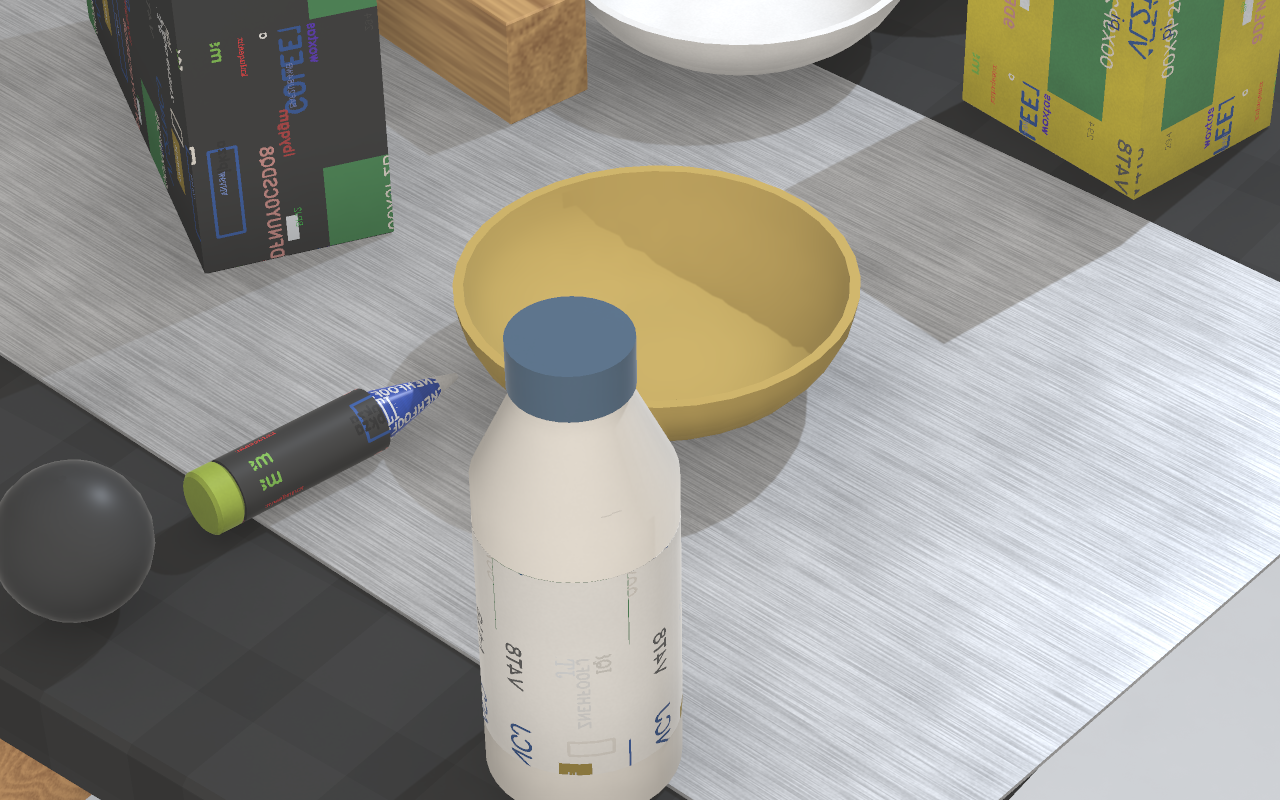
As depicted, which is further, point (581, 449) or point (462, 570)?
point (462, 570)

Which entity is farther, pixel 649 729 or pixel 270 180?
pixel 270 180

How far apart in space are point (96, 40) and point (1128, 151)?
344mm

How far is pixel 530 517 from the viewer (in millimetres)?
726

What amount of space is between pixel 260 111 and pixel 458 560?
0.525 feet

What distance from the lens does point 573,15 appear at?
101.4 centimetres

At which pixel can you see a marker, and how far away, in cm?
(304,452), 86.8 cm

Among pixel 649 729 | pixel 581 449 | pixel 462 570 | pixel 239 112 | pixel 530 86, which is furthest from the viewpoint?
pixel 530 86

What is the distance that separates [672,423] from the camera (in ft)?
2.821

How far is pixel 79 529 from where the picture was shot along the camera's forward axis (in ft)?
2.672

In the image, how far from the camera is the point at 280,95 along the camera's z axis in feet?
3.055

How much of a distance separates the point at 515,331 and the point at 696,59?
12.13 inches

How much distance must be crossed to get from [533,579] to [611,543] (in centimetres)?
2.1

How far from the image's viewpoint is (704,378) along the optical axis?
910 millimetres

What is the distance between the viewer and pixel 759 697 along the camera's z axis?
814 millimetres

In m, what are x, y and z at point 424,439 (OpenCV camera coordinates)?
(-0.060, 0.011, 0.897)

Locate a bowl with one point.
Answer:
(682, 282)

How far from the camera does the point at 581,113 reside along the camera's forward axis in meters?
1.025

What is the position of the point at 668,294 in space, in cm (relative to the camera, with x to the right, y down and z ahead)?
(0.8, -3.1, 94.1)
